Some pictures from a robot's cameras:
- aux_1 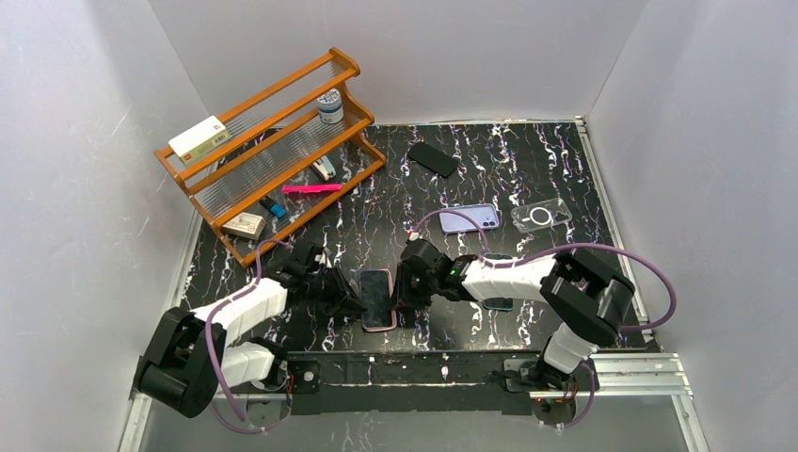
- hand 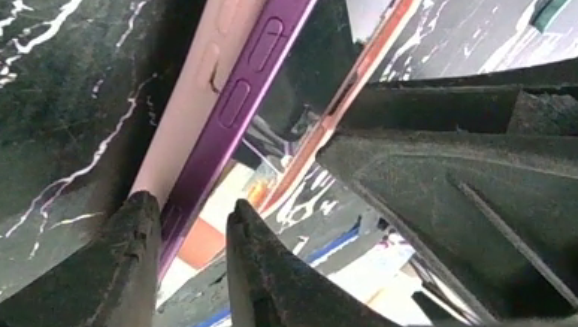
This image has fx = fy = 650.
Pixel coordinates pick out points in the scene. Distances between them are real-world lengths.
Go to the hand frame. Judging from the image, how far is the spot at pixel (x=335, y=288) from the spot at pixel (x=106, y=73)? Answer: about 6 cm
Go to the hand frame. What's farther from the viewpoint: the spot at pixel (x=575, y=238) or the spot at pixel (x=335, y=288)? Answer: the spot at pixel (x=575, y=238)
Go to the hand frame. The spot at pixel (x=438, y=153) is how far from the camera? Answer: about 18 cm
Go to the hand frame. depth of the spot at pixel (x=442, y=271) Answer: about 20 cm
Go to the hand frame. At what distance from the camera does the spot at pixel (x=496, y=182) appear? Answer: about 18 cm
